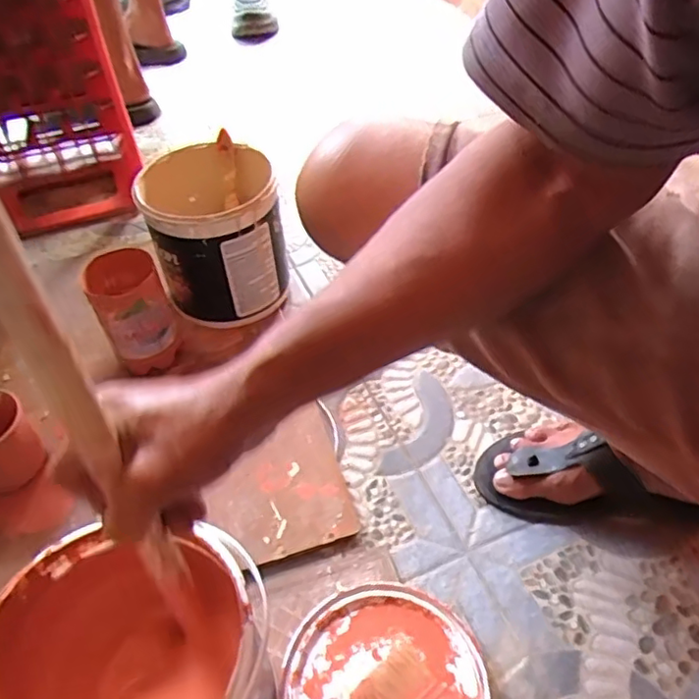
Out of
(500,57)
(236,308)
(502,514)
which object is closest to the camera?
(500,57)

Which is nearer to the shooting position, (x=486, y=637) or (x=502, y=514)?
(x=486, y=637)

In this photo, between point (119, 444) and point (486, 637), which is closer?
point (119, 444)

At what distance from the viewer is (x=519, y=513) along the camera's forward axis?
646mm

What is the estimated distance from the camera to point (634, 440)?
0.433 m

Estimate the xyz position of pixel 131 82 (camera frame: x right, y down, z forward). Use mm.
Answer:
(-473, -577, 1313)

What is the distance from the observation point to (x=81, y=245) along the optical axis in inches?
39.36

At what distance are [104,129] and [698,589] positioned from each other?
1207mm

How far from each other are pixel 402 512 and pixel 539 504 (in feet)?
0.479

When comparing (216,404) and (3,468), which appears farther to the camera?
(3,468)

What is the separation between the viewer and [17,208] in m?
1.038

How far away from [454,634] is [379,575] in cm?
8.8

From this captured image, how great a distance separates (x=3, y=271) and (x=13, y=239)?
1.6 cm

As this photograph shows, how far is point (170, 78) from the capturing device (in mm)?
1540

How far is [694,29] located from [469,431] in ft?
1.760

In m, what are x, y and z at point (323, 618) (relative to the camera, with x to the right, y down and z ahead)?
(-0.024, 0.251, 0.566)

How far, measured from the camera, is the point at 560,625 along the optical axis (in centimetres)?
57.2

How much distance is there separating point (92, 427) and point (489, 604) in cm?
42.9

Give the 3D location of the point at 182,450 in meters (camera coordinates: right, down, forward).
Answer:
(-0.092, 0.056, 0.335)

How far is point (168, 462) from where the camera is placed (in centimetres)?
33.2

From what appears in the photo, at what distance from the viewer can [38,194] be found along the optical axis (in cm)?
108.2

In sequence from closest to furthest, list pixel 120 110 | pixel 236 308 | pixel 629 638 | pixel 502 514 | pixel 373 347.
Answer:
1. pixel 373 347
2. pixel 629 638
3. pixel 502 514
4. pixel 236 308
5. pixel 120 110

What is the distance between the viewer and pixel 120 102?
3.732 feet
